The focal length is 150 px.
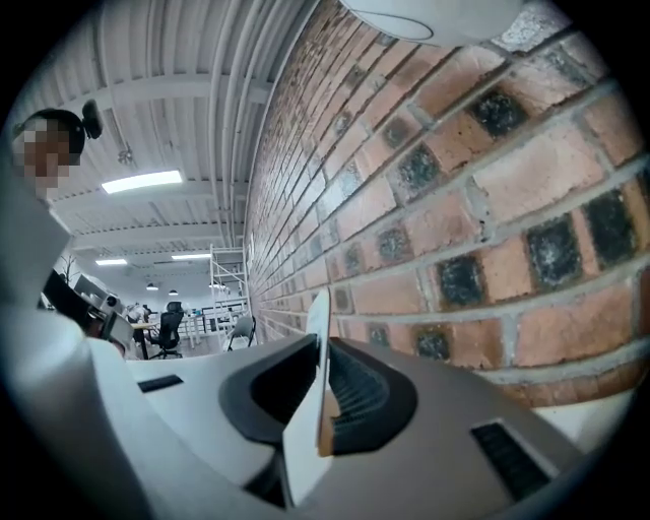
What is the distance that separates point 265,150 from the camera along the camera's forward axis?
897 millimetres

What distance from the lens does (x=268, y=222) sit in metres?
0.77

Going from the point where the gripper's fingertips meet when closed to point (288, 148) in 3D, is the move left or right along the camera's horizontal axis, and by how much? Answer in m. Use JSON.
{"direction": "left", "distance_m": 0.121}

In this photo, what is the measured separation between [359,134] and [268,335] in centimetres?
128.7

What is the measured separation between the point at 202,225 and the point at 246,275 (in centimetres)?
203.1

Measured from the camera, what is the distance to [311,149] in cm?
33.3

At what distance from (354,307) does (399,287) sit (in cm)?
9.1

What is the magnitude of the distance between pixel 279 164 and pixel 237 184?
7.764 feet

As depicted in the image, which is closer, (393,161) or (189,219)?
(393,161)

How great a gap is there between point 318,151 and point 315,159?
20 millimetres

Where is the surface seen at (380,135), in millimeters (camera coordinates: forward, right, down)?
(168, 75, -163)

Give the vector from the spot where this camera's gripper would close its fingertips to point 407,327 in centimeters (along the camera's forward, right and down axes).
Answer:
(5.1, 10.4, 3.0)

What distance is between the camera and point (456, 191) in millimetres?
107

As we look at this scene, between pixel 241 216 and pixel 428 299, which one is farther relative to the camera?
pixel 241 216

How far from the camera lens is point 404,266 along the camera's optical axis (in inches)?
6.36

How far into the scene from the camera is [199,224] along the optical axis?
3.05 metres

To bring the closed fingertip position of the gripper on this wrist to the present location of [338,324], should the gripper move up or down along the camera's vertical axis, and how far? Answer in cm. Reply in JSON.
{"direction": "down", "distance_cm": 7.7}

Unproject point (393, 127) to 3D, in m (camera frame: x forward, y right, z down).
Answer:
(0.149, 0.086, -0.163)

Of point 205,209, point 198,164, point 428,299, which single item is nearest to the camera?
point 428,299

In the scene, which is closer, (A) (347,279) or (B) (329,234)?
(A) (347,279)

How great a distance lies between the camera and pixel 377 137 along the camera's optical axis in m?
0.17

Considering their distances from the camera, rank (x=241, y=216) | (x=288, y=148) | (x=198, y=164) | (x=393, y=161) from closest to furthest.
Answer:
(x=393, y=161) < (x=288, y=148) < (x=198, y=164) < (x=241, y=216)

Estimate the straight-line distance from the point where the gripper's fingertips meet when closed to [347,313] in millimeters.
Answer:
162

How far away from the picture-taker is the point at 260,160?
3.554 feet

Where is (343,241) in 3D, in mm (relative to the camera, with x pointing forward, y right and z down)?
(253, 32, -26)

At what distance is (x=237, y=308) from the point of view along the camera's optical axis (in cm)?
316.9

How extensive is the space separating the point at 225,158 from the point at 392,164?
205.2 centimetres
